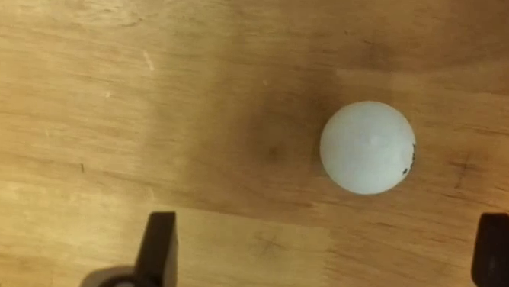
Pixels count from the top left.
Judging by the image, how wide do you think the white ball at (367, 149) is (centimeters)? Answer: 3.8 centimeters
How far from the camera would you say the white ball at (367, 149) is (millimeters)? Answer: 226 millimeters
